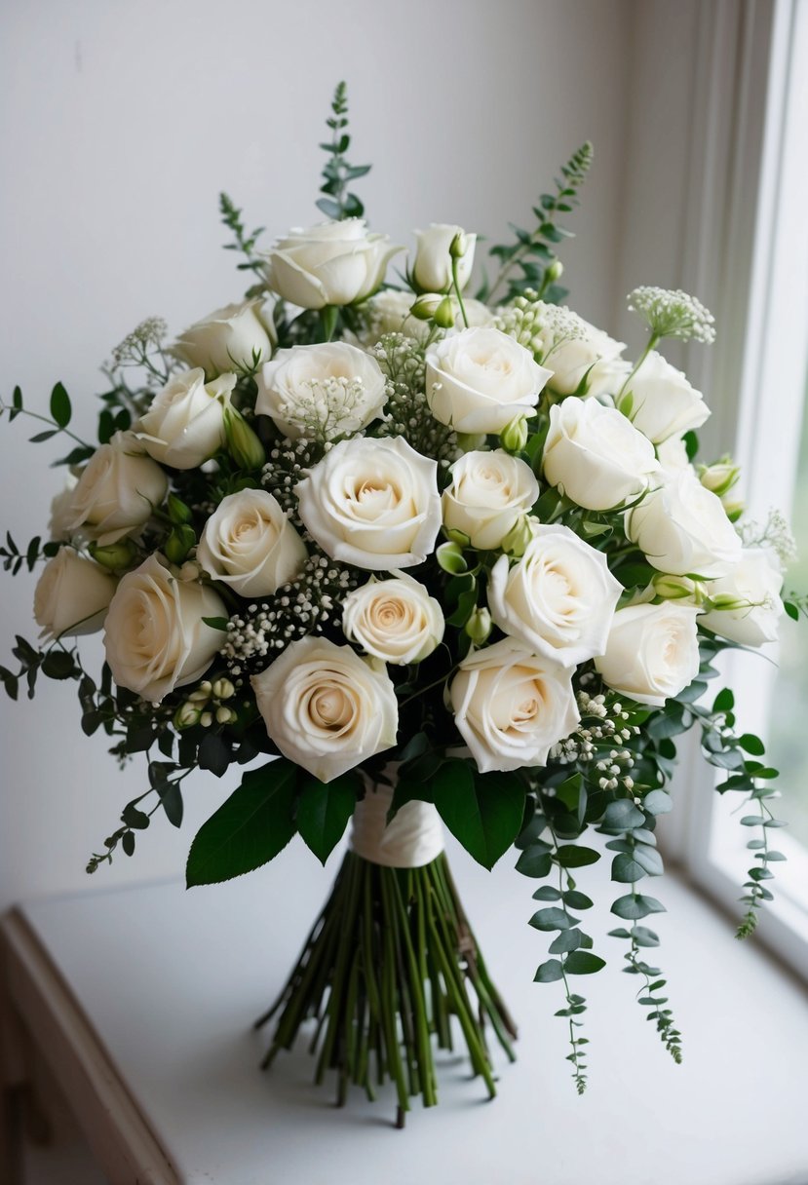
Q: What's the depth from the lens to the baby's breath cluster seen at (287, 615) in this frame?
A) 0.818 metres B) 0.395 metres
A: A
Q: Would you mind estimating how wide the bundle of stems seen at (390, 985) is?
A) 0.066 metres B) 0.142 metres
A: B
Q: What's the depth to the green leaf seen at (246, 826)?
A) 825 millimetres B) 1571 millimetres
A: A
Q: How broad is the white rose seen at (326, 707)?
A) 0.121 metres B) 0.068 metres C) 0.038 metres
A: B
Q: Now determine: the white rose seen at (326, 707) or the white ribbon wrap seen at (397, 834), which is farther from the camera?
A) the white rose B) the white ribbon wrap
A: B
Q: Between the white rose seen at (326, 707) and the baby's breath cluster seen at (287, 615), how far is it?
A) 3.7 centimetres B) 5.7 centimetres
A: B
